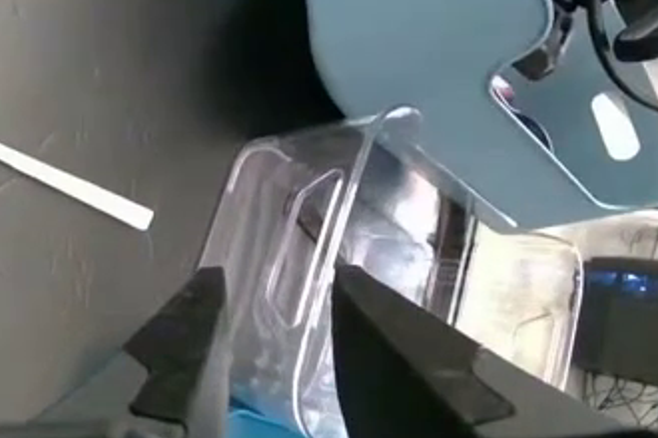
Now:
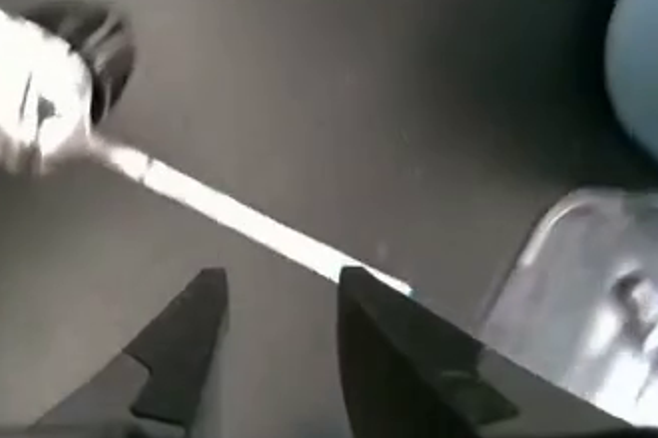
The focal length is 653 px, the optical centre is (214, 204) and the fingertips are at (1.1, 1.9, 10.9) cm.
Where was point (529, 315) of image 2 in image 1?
[238, 226]
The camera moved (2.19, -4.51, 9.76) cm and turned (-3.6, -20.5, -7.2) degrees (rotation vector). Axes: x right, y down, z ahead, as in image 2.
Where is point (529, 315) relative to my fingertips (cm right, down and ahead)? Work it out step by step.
In image 1: (238, 226)
Lens distortion: small
Without the rotation = (238, 226) rotated by (3.6, 20.5, 7.2) degrees = (485, 203)
Parallax in y = 203 - 315 = -112 px
Pixels from centre = 203 - 204 = -1 px
Depth = (focal length × move down - pixels from centre × move ahead) / parallax = (653 × (-4.51) - (-1) × 9.76) / (-112) = (-2945.03 - (-9.76)) / (-112) = -2935.27 / (-112) = 26.2 cm
Right of the camera ≈ 12.8 cm
Down from the camera ≈ 4.5 cm
Offset = (right, down, depth) - fingertips = (12.8, 4.5, 26.2) - (1.1, 1.9, 10.9) = (11.7, 2.6, 15.3) cm
Between the fingers? no
